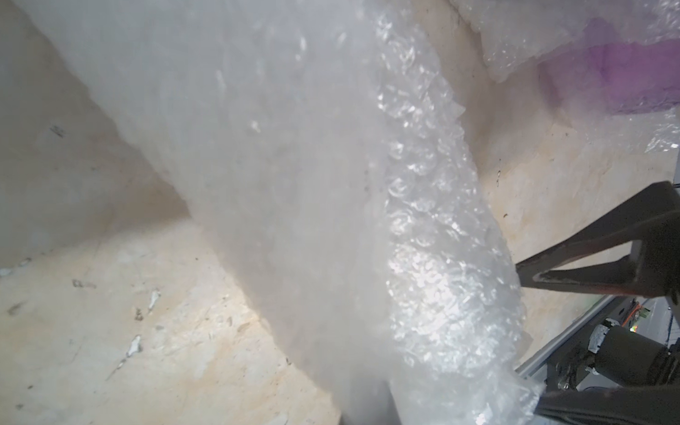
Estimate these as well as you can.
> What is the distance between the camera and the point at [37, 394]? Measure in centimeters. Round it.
13 cm
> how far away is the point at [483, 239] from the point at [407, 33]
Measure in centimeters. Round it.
7 cm
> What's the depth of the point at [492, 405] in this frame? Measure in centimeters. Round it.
12 cm
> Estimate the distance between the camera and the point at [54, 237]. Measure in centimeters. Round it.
12 cm
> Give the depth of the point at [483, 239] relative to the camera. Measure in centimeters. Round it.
11 cm
